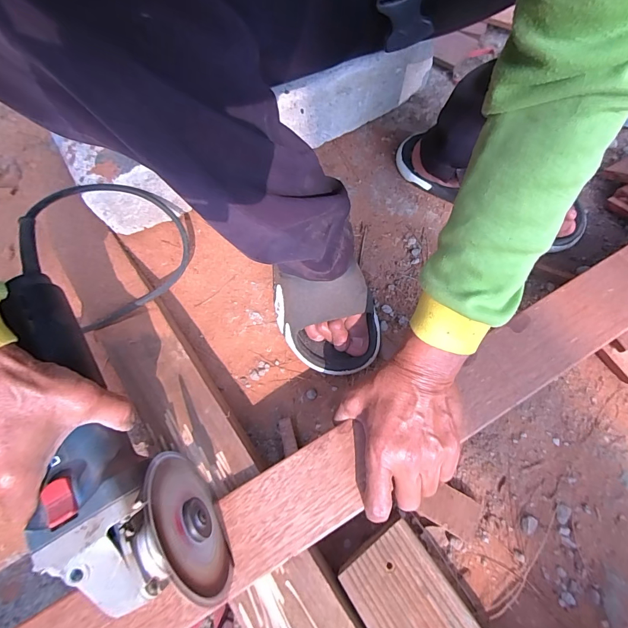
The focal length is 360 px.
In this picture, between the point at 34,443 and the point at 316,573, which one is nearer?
the point at 34,443

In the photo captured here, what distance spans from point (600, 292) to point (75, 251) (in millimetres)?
575

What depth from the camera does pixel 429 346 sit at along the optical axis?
0.922 ft

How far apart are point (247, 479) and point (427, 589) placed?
16.6 cm

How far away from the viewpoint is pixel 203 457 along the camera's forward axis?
34.7 cm

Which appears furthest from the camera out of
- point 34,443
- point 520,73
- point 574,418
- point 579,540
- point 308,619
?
point 574,418

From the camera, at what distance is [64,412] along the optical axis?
25.8cm

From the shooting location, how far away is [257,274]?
463mm

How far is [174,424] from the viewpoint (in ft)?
1.182

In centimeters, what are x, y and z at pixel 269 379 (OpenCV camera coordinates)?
(-4.8, 7.2, 42.5)

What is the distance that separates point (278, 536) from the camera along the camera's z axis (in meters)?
0.303

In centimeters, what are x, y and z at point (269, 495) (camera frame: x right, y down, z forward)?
(-3.4, 14.9, 31.5)

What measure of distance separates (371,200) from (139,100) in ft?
1.226

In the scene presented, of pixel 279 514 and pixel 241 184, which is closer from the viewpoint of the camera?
pixel 241 184

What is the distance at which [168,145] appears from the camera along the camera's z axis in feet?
0.557

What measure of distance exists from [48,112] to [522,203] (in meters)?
0.254

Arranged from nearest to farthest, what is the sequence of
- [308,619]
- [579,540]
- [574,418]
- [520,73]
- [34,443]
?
[520,73] → [34,443] → [308,619] → [579,540] → [574,418]

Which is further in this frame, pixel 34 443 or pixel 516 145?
pixel 34 443

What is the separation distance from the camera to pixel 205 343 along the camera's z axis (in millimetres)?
438

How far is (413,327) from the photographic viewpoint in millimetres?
287

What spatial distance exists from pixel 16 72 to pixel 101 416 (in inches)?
8.51

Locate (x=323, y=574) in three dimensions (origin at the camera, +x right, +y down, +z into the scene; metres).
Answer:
(0.010, 0.202, 0.300)

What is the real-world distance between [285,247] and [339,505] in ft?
0.723
